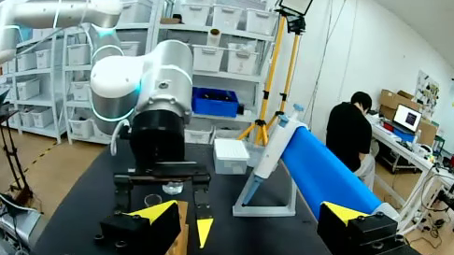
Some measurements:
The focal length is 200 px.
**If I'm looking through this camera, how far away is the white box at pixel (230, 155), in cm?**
61.6

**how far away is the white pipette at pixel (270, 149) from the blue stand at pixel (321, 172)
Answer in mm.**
120

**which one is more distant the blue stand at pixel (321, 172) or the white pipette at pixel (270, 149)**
white pipette

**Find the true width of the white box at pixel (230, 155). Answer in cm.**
11.6

